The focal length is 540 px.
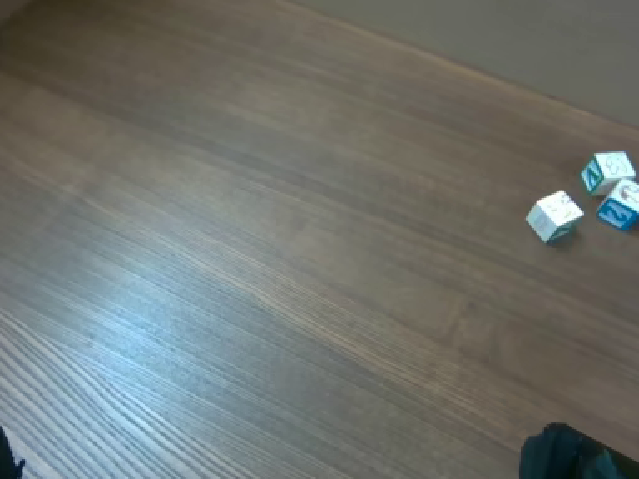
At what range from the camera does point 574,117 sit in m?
0.62

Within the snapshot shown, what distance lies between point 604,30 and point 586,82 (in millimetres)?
60

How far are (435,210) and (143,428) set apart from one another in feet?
1.08

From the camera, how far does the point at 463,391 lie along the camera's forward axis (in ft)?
1.44

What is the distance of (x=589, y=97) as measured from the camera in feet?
2.01

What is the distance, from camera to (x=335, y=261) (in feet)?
1.63

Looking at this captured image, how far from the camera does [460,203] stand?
54.3 centimetres

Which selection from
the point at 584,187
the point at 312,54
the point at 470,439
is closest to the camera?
the point at 470,439

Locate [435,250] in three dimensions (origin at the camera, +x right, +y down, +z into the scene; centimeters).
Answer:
(10.6, 1.1, 51.2)

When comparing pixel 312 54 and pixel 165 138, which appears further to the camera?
pixel 312 54

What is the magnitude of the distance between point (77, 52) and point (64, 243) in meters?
0.27

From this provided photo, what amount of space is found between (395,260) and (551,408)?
0.18m

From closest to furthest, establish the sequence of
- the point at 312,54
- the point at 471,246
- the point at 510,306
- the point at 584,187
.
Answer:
1. the point at 510,306
2. the point at 471,246
3. the point at 584,187
4. the point at 312,54

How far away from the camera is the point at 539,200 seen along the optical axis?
0.55 m

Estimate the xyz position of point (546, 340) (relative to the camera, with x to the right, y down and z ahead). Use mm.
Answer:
(192, 86, 470)

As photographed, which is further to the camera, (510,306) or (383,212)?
(383,212)

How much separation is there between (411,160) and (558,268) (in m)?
0.17

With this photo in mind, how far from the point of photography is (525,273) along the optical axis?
19.82 inches

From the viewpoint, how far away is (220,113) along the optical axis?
589 mm

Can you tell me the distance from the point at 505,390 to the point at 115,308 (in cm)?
33.4

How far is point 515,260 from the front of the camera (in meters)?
0.51

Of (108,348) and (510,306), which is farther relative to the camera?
(510,306)

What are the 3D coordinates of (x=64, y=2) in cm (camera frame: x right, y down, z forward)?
(-32.9, -30.5, 68.1)
